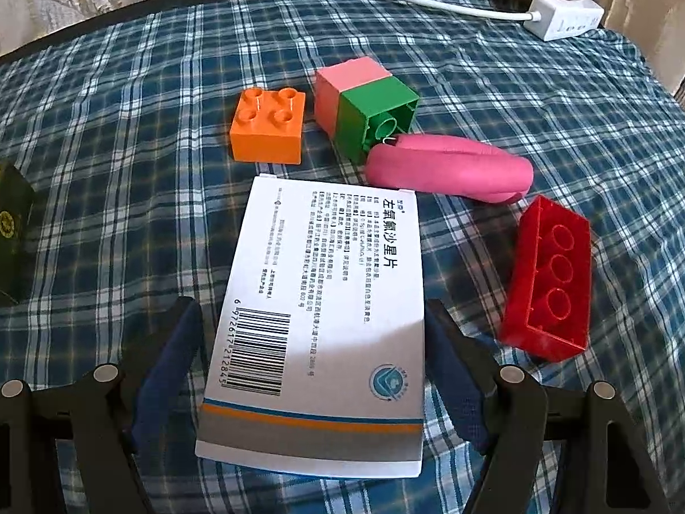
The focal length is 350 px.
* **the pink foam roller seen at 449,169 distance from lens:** 5.1 in.
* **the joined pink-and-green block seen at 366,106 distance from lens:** 5.6 in.
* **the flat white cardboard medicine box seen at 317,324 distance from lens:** 4.0 in.
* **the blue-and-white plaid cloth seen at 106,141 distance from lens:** 6.7 in.
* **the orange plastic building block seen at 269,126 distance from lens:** 6.0 in.
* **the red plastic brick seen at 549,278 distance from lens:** 4.3 in.
